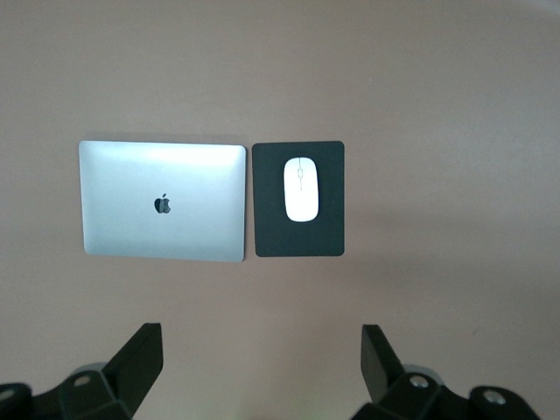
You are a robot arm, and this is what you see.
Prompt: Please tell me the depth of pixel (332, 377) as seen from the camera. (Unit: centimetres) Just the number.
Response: 66.4

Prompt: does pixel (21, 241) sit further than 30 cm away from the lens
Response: yes

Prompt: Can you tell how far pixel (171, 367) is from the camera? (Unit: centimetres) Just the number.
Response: 67.4

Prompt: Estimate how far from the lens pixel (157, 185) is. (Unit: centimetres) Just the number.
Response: 61.4

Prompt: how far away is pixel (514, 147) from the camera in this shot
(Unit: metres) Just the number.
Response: 0.590

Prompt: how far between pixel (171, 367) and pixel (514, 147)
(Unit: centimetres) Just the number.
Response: 76.5

